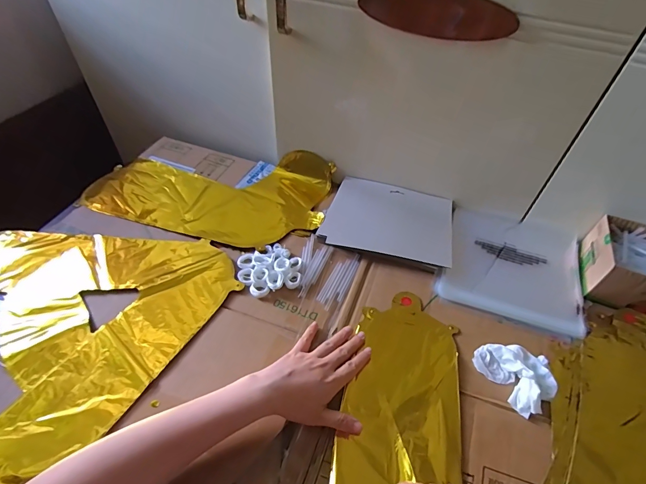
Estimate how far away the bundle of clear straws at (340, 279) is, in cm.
52.9
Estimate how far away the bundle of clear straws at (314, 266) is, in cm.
54.0
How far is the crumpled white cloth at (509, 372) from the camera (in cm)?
44.5
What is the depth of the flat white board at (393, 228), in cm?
59.8
